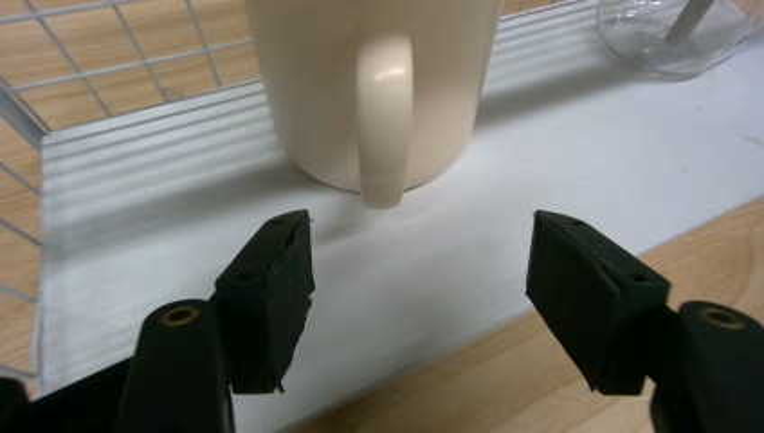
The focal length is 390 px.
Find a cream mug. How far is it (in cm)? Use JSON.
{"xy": [375, 64], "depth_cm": 8.1}
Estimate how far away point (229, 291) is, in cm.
6.9
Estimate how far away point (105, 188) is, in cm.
15.5
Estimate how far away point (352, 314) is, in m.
0.131
